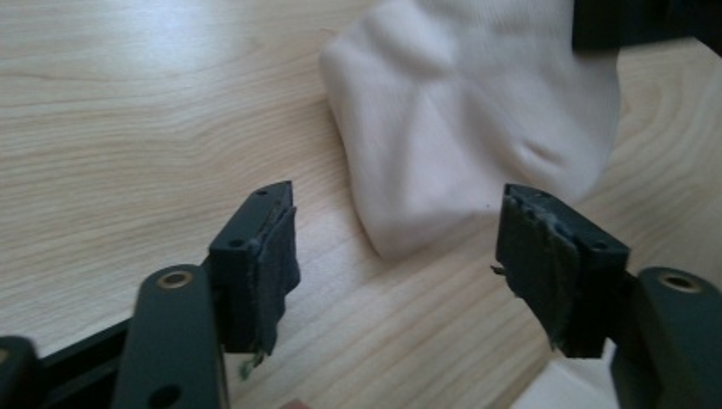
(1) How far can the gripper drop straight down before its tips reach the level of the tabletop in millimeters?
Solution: 24 mm.
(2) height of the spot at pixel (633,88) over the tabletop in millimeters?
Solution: 0 mm.
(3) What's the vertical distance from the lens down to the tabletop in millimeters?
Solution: 117 mm.
